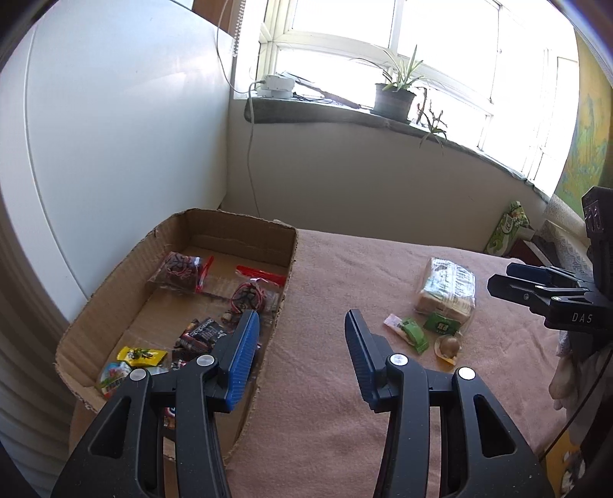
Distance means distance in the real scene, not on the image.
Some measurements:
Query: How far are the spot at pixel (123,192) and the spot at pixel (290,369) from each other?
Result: They're about 282 millimeters apart.
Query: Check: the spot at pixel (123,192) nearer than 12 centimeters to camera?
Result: no
